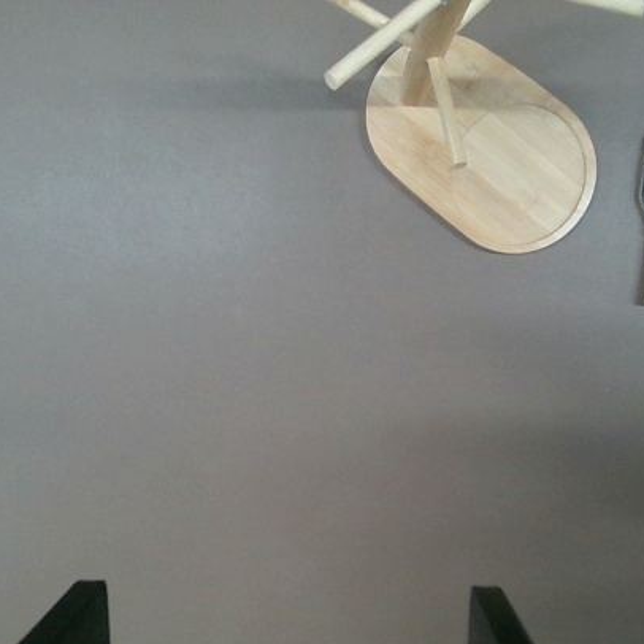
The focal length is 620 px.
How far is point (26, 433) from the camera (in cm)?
61.3
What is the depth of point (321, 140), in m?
0.55
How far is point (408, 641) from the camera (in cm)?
64.5
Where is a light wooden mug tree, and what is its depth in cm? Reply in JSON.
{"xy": [490, 151], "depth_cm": 54.1}
